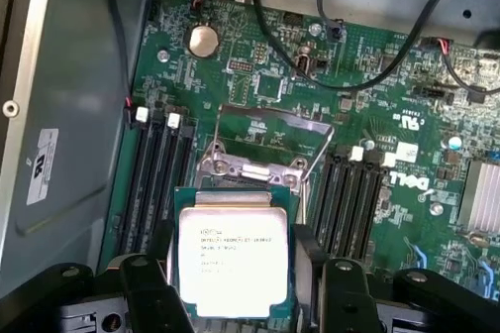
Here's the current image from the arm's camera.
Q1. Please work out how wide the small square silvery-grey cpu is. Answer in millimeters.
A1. In reality, the small square silvery-grey cpu is 39 mm wide.

